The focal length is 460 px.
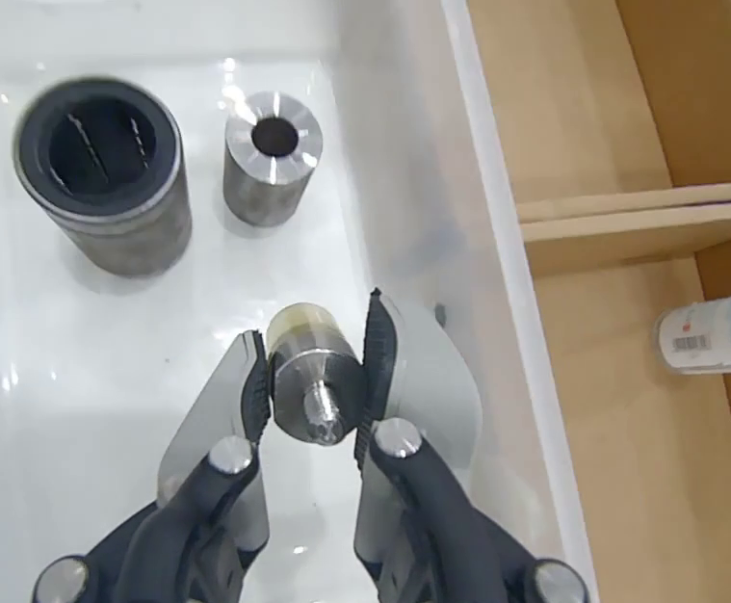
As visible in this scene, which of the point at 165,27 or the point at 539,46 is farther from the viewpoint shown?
the point at 539,46

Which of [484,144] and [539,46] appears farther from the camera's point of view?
[539,46]

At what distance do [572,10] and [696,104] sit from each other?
99 mm

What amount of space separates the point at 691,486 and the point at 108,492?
320 mm

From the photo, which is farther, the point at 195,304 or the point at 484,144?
the point at 195,304

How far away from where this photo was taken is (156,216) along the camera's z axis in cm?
15.5

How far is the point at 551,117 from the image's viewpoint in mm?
290

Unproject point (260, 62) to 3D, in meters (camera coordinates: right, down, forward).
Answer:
(-0.056, -0.123, 0.241)

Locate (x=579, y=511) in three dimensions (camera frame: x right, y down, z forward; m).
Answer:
(0.063, 0.062, 0.135)

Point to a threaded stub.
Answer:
(300,387)

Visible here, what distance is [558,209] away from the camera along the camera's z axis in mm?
195

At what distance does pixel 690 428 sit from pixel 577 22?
266mm

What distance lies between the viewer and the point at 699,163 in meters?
0.293

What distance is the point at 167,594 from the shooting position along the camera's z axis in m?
0.058

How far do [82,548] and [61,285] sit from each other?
11.4cm

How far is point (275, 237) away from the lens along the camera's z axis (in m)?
0.228

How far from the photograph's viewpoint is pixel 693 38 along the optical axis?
0.287 metres

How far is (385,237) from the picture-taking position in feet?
0.743
